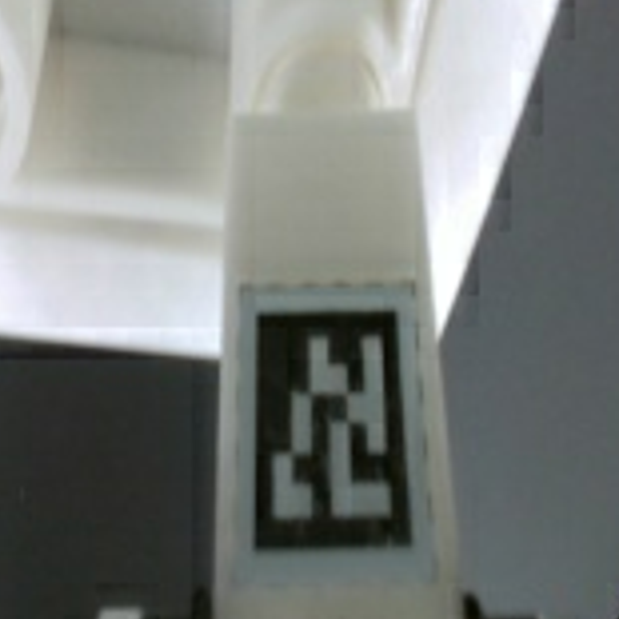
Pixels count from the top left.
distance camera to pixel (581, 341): 20.6 centimetres
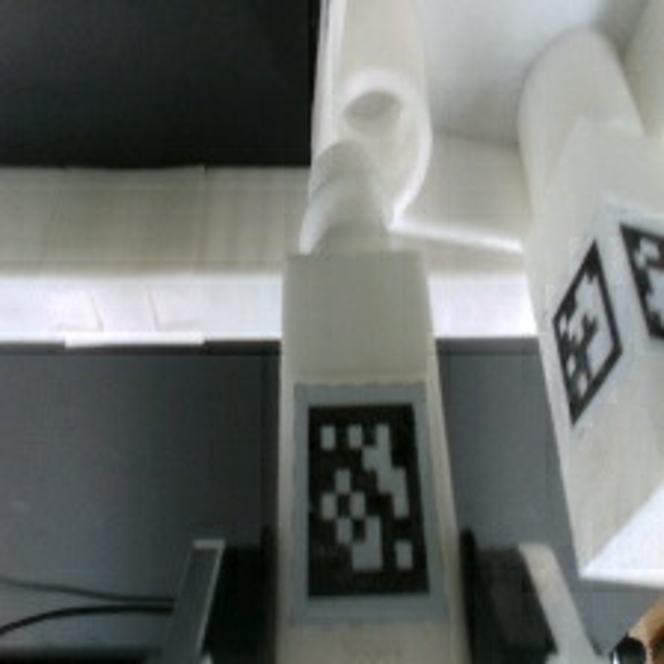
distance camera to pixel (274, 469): 28.6 centimetres
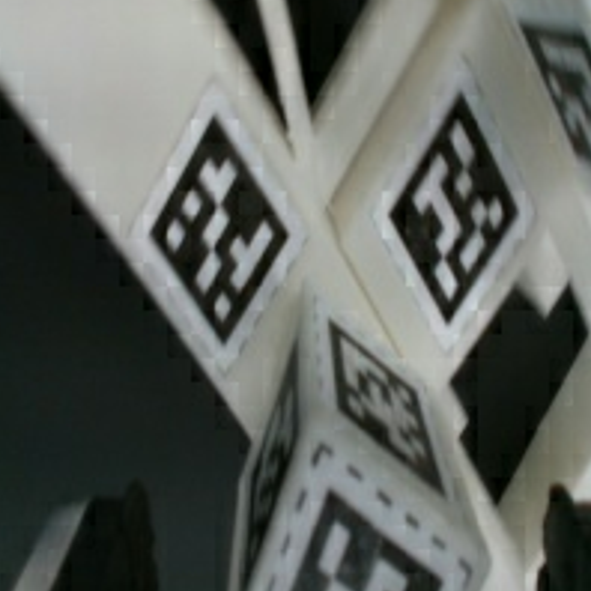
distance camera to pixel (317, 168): 11.1 centimetres
